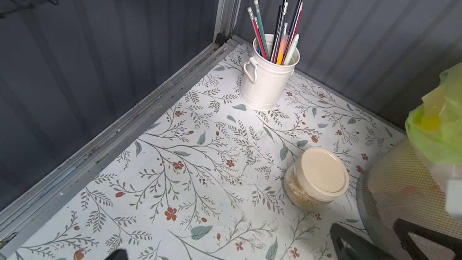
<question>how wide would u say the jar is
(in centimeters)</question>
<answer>Approx. 9.9 cm</answer>
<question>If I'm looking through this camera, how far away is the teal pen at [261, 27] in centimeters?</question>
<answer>Approx. 39.9 cm</answer>
